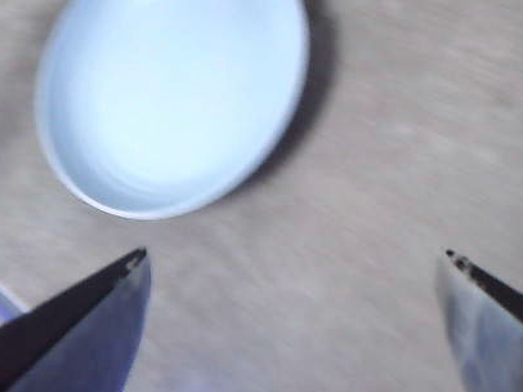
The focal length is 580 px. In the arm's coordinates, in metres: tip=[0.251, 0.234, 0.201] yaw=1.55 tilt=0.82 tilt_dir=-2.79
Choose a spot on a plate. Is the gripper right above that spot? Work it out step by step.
Plate: pixel (174, 63)
Where the gripper would land: (431, 331)
Error right in the image: about -0.163 m
Error up in the image: about 0.180 m
Image right, in the arm's axes = (cos(yaw), sin(yaw)) = (cos(1.55), sin(1.55)) = (0.021, 1.000)
Image up, in the arm's axes = (-sin(yaw), cos(yaw)) = (-1.000, 0.021)
Move = error right * image right + error up * image up = -0.163 * (0.021, 1.000) + 0.180 * (-1.000, 0.021) = (-0.183, -0.159) m
New position = tip + move = (0.251, 0.234) + (-0.183, -0.159) = (0.068, 0.075) m
Distance to move = sqrt((-0.183)^2 + (-0.159)^2) = 0.242 m
Lined up (within 0.02 m)? 0.242 >= 0.02, so no
